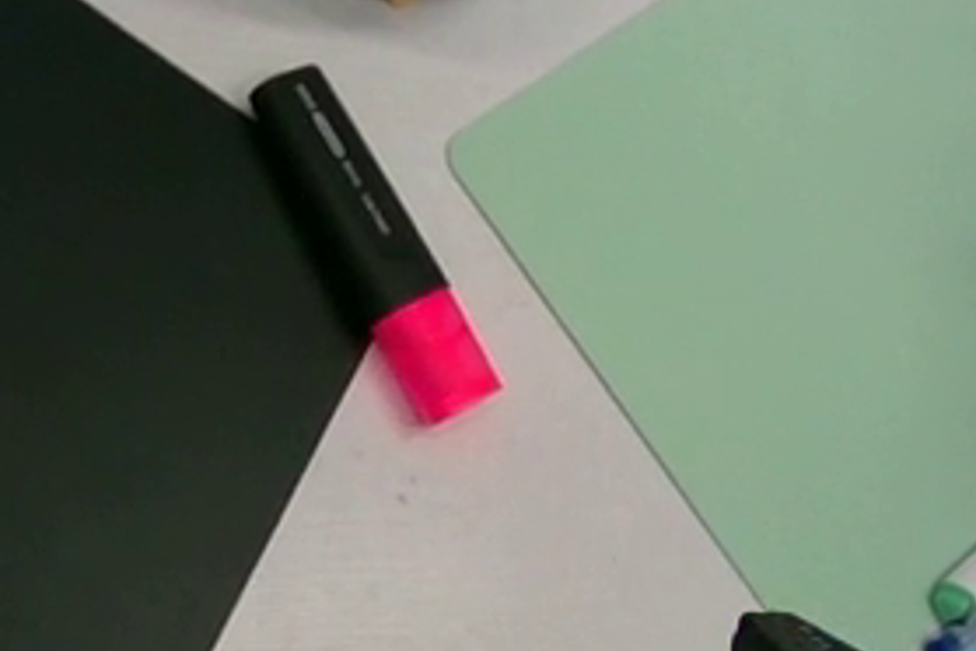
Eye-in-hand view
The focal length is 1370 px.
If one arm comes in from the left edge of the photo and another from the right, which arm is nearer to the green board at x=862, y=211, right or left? right
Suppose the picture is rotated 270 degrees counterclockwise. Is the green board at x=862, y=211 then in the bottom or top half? bottom
